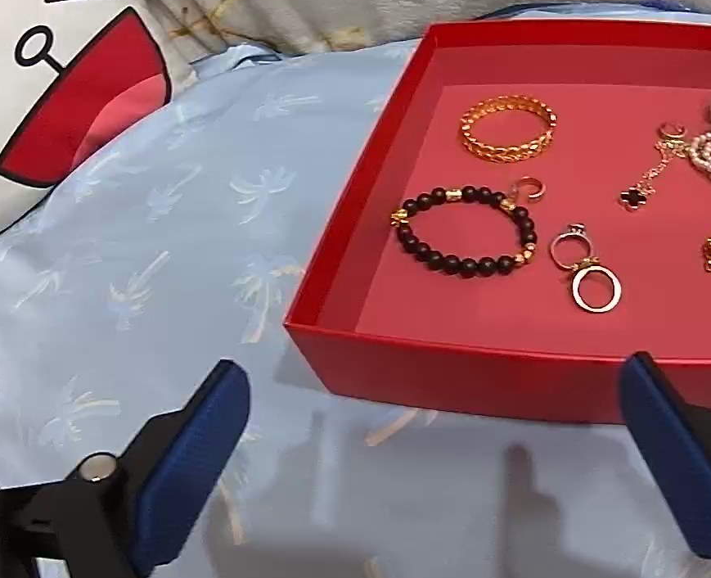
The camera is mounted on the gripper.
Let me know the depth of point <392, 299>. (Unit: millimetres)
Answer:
221 mm
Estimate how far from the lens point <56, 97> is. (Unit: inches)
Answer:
13.5 in
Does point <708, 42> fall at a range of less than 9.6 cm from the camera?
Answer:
no
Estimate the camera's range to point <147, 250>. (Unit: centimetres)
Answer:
29.4 cm
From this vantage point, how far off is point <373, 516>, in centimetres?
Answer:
16.0 cm
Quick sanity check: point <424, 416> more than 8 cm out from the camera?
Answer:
yes
